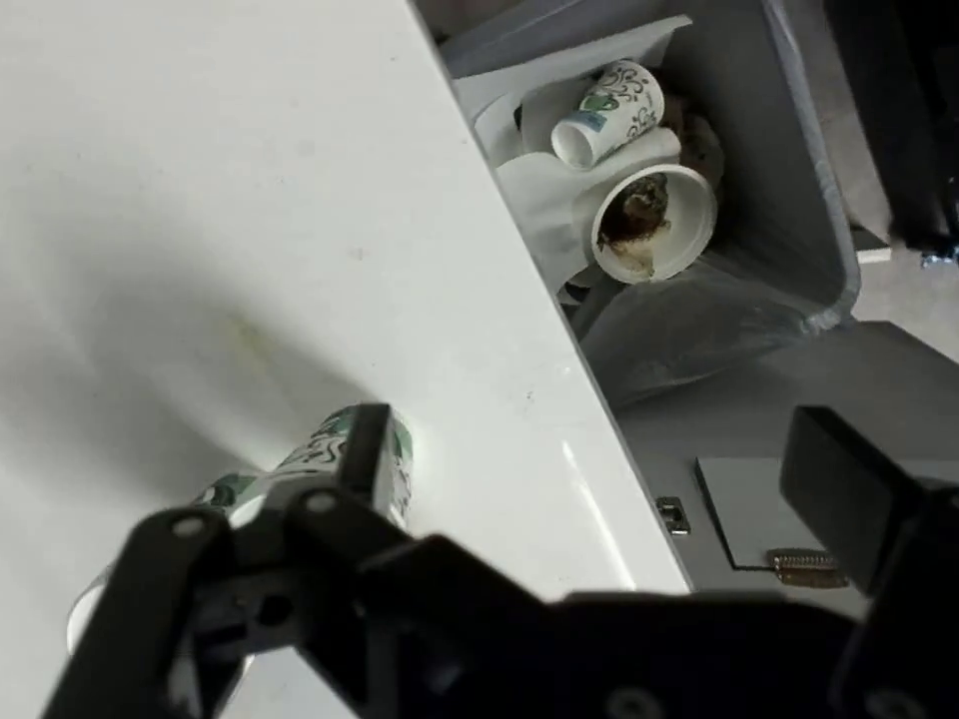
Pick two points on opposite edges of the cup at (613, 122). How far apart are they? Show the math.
True span ≈ 6.9 cm
Edge pixels: (583, 97), (633, 139)
Apparent span = √((633 - 583)² + (139 - 97)²) = 65 px
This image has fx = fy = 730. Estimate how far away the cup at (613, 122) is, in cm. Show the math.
Distance from the camera = focal length × true span / apparent span = 730 × 6.9 / 65 = 77.5 cm
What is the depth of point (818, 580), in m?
0.552
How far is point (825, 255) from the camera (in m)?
0.742
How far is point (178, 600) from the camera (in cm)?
9.2
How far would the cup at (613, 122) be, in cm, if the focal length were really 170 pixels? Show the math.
Distance from the camera = focal length × true span / apparent span = 170 × 6.9 / 65 = 18.0 cm
